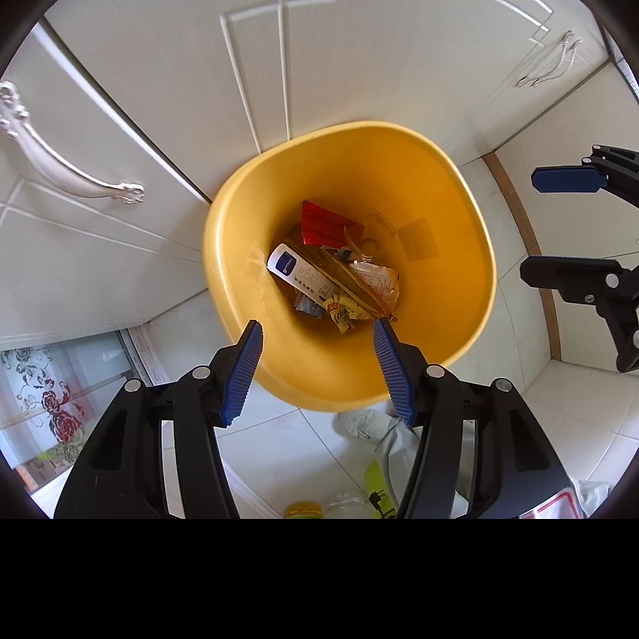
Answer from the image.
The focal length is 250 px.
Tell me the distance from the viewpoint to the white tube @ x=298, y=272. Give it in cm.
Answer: around 32.1 cm
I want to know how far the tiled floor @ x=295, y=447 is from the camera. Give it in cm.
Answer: around 60.0 cm
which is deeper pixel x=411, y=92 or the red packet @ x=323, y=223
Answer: the red packet @ x=323, y=223
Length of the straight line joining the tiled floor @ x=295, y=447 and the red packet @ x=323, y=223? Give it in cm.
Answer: around 69.1 cm
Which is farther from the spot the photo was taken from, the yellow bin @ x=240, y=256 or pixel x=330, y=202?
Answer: pixel x=330, y=202
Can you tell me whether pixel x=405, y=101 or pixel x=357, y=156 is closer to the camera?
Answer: pixel x=405, y=101
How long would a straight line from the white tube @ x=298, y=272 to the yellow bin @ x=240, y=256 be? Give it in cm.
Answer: around 12.3 cm
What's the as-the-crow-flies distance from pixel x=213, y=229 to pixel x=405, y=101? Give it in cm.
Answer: around 19.3 cm
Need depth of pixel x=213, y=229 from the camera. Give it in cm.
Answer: around 16.4 cm
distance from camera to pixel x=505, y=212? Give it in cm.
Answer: around 71.2 cm
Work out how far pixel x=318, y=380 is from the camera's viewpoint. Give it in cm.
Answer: around 19.0 cm
